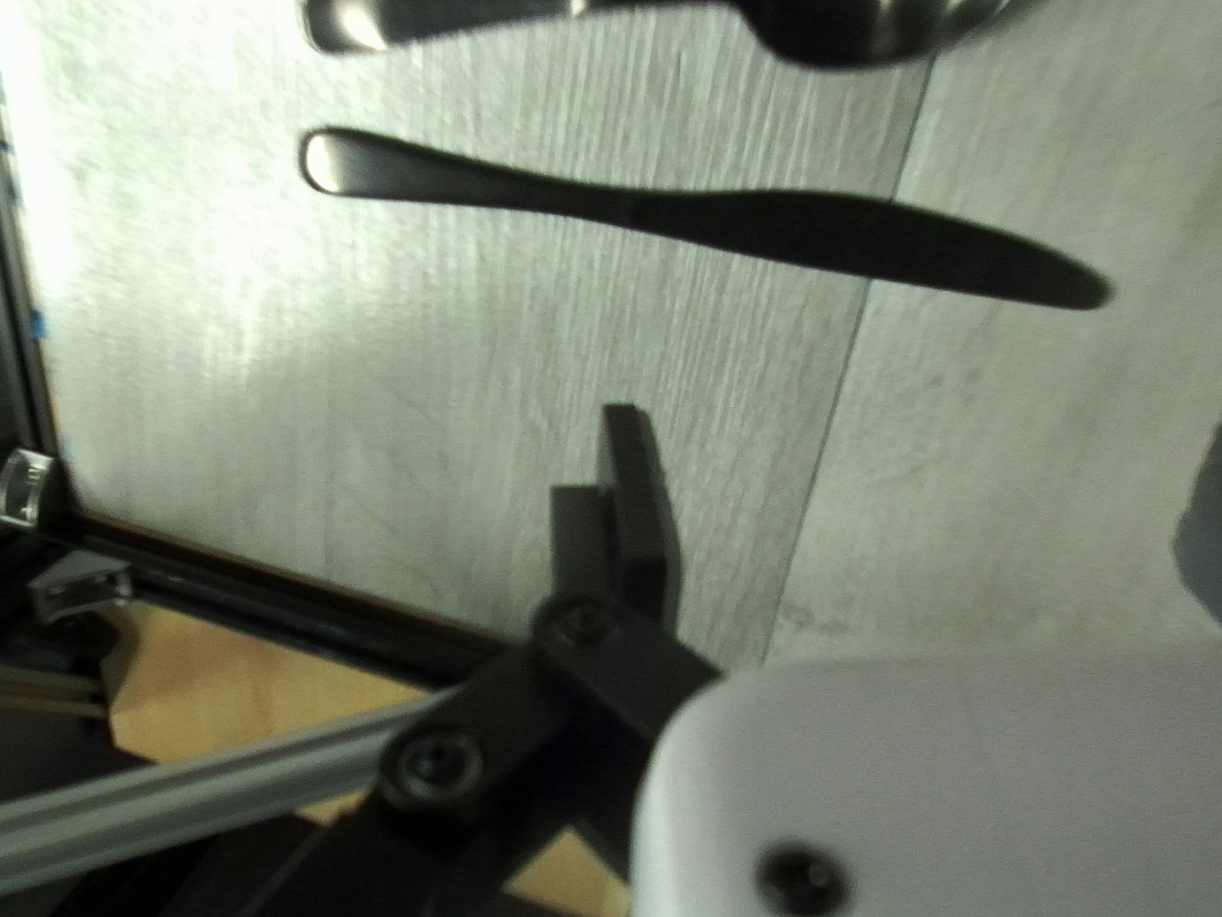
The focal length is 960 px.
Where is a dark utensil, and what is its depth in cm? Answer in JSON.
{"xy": [831, 232], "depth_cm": 26.9}
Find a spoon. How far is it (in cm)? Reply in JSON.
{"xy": [836, 13], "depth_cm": 22.7}
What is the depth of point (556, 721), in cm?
10.3
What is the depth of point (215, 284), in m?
0.35
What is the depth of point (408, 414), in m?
0.35
